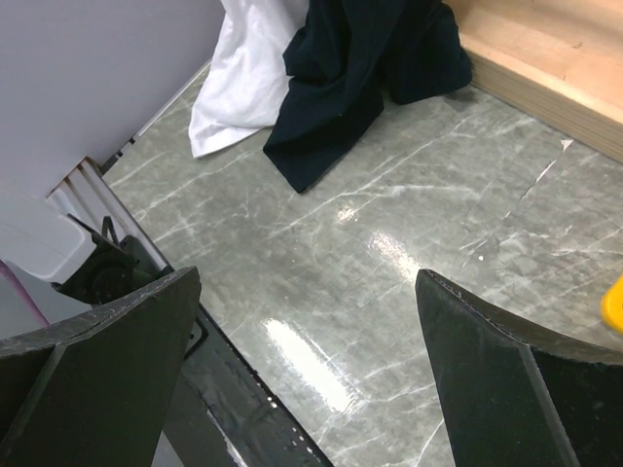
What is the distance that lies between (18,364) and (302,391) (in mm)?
373

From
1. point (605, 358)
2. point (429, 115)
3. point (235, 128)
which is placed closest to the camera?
point (605, 358)

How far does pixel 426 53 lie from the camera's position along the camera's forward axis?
1.437ft

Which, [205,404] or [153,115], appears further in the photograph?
[153,115]

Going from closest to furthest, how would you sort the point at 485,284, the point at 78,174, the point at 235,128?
the point at 485,284
the point at 235,128
the point at 78,174

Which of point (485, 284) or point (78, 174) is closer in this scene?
point (485, 284)

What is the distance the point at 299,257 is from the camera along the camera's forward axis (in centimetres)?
45.7

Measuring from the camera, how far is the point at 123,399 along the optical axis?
94 millimetres

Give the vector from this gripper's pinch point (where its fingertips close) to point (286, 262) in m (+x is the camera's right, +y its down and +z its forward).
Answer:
(-0.034, 0.018, 0.310)

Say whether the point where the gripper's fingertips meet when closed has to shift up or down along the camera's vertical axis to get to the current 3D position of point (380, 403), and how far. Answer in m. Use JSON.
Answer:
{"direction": "down", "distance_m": 0.152}

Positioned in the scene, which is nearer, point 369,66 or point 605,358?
point 605,358

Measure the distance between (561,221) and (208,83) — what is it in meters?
0.478

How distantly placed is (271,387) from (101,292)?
20.3 centimetres

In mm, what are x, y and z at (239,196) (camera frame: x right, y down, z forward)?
(-106, -47, 513)

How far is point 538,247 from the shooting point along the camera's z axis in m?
0.382

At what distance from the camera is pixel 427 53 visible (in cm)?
43.8

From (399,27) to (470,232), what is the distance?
0.241m

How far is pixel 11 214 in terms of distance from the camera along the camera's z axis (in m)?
0.307

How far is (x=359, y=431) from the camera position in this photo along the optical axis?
374 millimetres

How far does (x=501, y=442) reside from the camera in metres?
0.079

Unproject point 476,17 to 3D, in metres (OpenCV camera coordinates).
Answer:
(0.205, -0.280, 0.493)

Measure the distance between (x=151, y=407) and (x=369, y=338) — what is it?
1.036 ft

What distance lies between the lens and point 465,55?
42.8 centimetres

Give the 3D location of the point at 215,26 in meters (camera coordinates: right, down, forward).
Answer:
(-0.173, -0.343, 0.635)

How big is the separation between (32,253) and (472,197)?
432mm

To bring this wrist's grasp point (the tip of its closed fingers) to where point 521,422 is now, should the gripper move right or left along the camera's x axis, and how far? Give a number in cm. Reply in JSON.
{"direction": "right", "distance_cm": 4.3}

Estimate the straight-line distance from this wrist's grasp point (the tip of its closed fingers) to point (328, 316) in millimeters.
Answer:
283
